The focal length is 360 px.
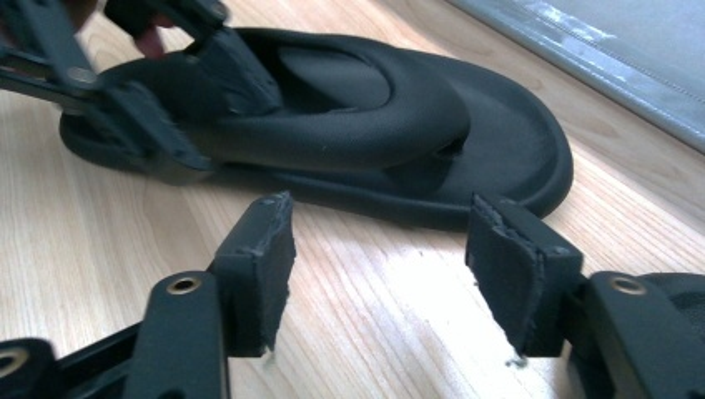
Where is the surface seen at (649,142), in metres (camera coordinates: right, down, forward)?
(0.158, -0.030, 0.190)

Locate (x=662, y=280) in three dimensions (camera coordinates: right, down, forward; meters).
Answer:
(0.109, 0.029, 0.126)

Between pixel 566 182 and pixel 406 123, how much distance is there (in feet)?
0.278

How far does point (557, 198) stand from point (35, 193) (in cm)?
29.1

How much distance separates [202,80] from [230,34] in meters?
0.025

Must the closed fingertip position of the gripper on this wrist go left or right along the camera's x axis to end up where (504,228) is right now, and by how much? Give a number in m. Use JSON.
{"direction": "right", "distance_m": 0.027}

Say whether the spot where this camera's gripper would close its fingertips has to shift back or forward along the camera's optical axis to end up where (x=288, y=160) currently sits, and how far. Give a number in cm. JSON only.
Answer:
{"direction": "forward", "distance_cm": 4.8}

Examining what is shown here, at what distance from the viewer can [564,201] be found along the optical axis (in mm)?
177

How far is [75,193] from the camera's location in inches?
8.40

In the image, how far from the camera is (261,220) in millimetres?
82

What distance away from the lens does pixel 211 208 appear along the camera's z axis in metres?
0.197

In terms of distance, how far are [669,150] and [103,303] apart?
0.296 metres

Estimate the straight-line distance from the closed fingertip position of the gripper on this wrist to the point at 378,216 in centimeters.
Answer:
6.6

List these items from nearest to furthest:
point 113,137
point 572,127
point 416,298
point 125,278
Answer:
point 113,137 → point 416,298 → point 125,278 → point 572,127

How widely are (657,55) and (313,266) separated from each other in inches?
9.53

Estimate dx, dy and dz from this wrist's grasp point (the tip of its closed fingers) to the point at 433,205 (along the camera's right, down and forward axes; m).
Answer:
(0.029, -0.004, 0.056)

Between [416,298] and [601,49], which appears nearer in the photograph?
[416,298]

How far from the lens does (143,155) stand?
128mm

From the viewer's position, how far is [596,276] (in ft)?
0.225

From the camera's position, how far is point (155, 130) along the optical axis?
0.122 meters

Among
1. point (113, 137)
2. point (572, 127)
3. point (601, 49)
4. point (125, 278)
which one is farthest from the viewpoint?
point (601, 49)

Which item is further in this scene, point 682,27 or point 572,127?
point 682,27

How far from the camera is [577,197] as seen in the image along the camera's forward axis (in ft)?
0.583

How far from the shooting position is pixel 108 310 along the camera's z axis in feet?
0.566

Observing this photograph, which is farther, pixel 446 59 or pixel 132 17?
pixel 446 59

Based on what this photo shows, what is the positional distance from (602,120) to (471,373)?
0.158 metres

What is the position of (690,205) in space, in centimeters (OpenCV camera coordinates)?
(16.0, 0.3, 17.0)
